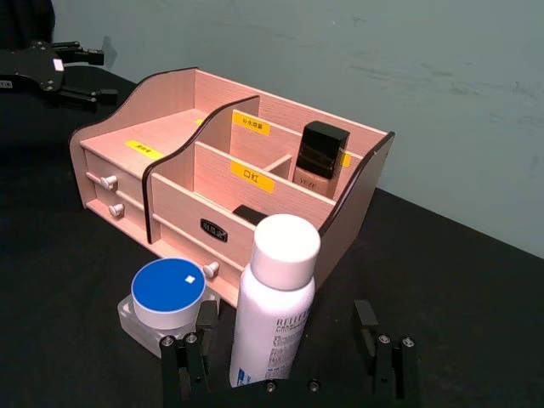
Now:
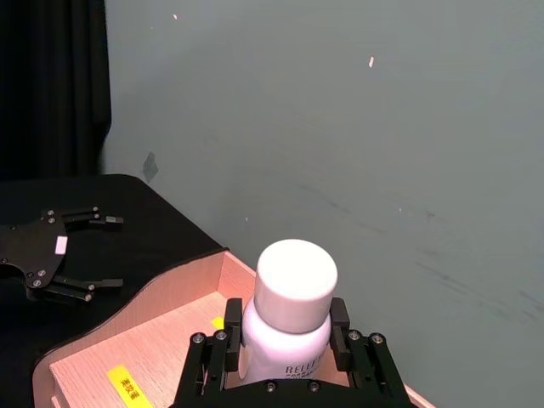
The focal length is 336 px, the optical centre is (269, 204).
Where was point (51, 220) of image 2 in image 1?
[42, 48]
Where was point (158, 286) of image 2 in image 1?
[147, 90]
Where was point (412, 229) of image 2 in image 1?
[345, 38]
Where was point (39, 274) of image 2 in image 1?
[49, 83]
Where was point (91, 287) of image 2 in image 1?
[93, 93]
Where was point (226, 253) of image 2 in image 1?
[196, 70]
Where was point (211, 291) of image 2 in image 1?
[190, 108]
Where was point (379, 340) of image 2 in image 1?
on the gripper
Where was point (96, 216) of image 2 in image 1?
[79, 48]
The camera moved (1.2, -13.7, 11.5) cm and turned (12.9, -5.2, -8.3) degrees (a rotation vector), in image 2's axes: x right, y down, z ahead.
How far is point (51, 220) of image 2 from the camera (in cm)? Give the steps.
Same point in image 1: (42, 48)
Lens distortion: small
Corrected for the turn = (42, 48) rotated by (-12.9, 5.2, 8.3) degrees = (116, 113)
Shift in y = 113 - 220 = -107 px
Pixels from centre = 113 - 204 = -91 px
Depth = (focal length * move down - pixels from centre * move ahead) / shift = (336 * (-13.7) - (-91) * 11.5) / (-107) = (-4603.2 - (-1046.5)) / (-107) = -3556.7 / (-107) = 33.2 cm
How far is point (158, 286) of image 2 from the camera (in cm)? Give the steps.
Same point in image 1: (147, 90)
Lens distortion: small
Corrected for the turn = (147, 90) rotated by (-12.9, 5.2, 8.3) degrees = (197, 158)
Shift in y = 158 - 286 = -128 px
Pixels from centre = 158 - 204 = -46 px
Depth = (focal length * move down - pixels from centre * move ahead) / shift = (336 * (-13.7) - (-46) * 11.5) / (-128) = (-4603.2 - (-529)) / (-128) = -4074.2 / (-128) = 31.8 cm
